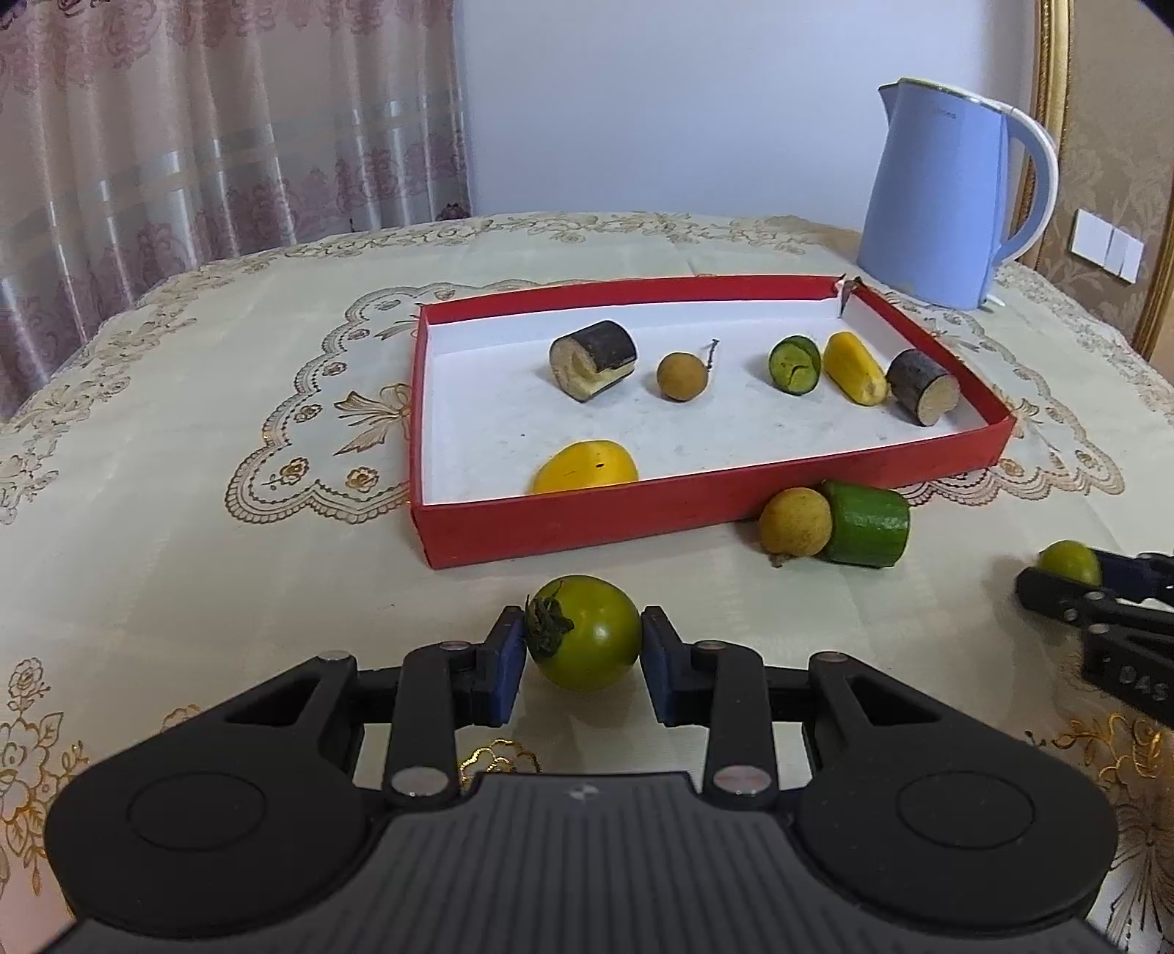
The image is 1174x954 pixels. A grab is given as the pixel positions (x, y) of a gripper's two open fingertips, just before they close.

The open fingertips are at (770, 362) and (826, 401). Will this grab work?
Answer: Yes

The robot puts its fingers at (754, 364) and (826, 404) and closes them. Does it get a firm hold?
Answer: Yes

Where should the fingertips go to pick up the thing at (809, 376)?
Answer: [[750, 367], [833, 391]]

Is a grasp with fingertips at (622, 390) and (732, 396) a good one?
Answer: No

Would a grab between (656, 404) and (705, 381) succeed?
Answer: Yes

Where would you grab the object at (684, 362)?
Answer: [[652, 366], [707, 423]]

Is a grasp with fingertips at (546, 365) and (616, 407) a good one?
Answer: Yes

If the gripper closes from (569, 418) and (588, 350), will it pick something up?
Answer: Yes

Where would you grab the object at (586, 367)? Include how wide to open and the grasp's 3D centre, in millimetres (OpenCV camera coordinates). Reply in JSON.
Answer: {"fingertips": [[561, 400], [638, 365]], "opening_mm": 57, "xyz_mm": [10, -58, 298]}

